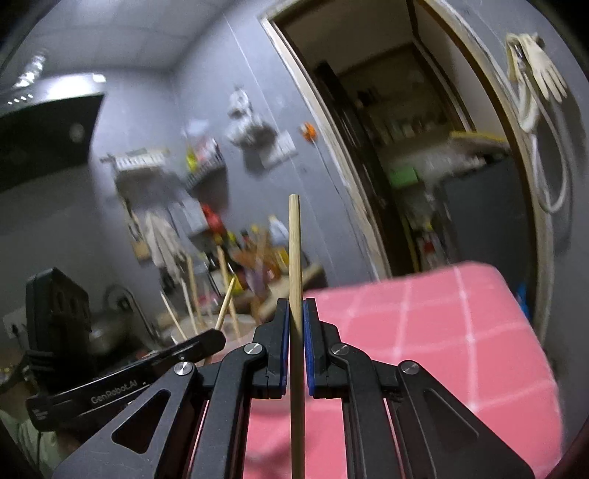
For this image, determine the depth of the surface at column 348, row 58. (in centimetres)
Around 150 cm.
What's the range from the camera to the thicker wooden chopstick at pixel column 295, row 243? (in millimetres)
Around 146 mm.
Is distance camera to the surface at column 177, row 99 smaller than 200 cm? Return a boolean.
True
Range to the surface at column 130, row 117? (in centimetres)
Around 85 cm.
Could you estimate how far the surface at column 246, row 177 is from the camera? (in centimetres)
Around 100 cm.
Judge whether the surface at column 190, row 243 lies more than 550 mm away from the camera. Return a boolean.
True
